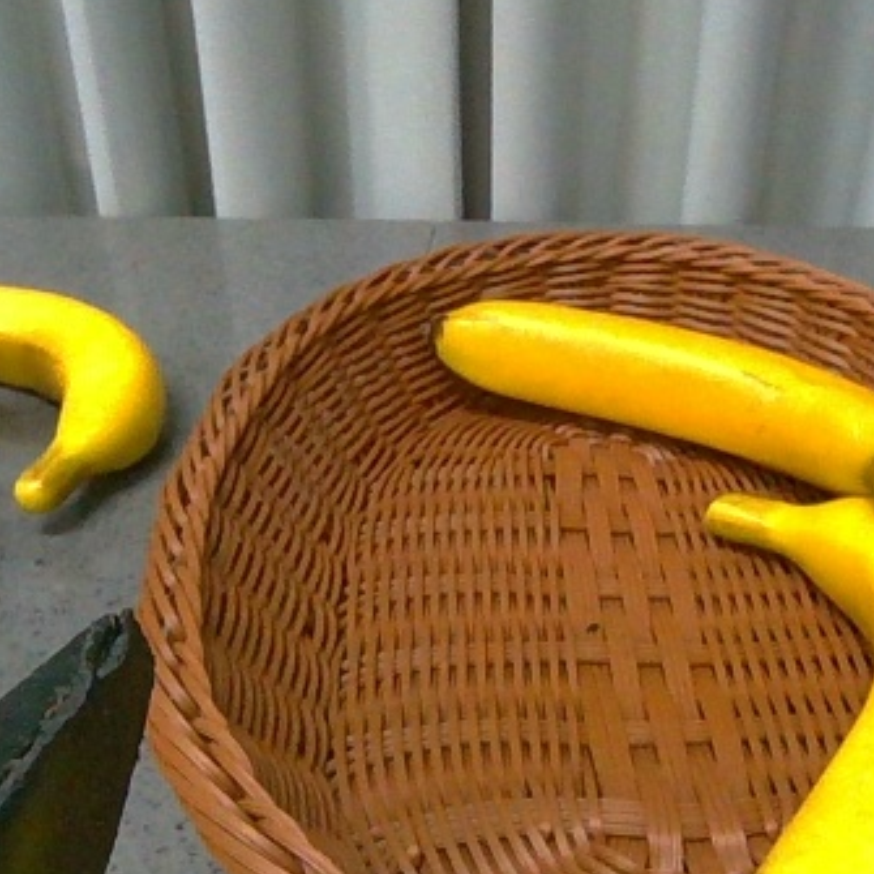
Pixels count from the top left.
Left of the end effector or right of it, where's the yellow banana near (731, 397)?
right

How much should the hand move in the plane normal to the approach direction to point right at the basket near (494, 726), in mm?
right by 3 mm / down by 145 mm

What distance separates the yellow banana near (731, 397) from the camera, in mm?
358 mm

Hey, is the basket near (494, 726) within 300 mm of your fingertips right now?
yes

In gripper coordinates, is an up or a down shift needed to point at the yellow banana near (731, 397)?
down

